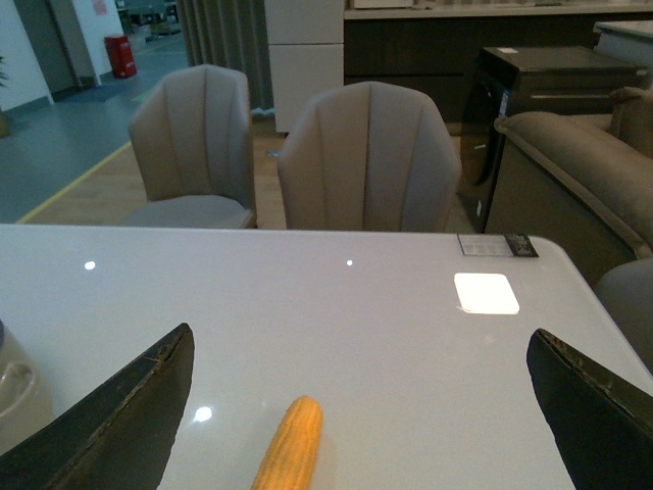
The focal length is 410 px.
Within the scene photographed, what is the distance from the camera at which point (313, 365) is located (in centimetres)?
53.3

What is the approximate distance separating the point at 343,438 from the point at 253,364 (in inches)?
6.26

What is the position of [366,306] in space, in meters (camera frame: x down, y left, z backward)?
(0.089, -0.063, -0.638)

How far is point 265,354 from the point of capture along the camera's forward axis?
551 millimetres

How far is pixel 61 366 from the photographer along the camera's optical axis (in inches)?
20.95

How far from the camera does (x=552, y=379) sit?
9.0 centimetres

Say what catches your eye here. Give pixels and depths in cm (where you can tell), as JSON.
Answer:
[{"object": "corn", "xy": [291, 444], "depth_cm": 37.3}, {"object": "sofa", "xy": [571, 174]}]

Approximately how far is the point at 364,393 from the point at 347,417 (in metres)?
0.041

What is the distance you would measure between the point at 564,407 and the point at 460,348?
19.90 inches

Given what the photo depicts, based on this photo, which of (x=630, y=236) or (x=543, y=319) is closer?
(x=543, y=319)

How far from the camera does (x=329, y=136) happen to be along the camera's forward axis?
100.7 centimetres

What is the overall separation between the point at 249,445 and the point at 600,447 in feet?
1.351

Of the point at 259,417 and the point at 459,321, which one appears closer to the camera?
the point at 259,417

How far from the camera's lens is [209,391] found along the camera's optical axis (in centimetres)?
49.6

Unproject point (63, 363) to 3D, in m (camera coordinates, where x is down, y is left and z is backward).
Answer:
(0.153, 0.351, -0.537)

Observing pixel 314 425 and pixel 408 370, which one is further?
pixel 408 370

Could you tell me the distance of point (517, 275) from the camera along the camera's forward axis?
706 mm

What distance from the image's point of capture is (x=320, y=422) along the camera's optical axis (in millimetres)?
422
